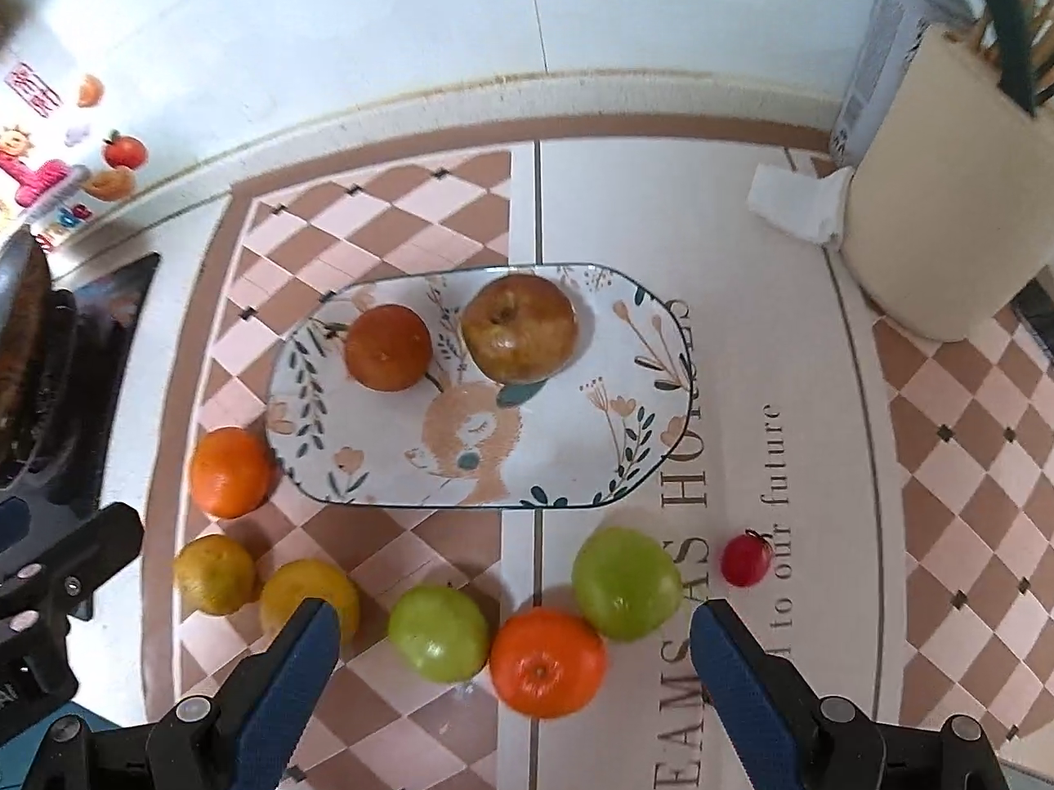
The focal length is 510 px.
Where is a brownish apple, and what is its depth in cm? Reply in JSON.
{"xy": [520, 326], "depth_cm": 26.6}
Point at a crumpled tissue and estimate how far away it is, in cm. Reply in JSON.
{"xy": [795, 199], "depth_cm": 31.4}
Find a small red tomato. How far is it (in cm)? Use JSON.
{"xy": [746, 558], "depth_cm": 25.7}
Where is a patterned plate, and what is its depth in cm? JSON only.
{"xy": [582, 436], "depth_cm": 30.3}
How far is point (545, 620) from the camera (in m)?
0.253
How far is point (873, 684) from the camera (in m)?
0.244
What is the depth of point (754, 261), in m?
0.320
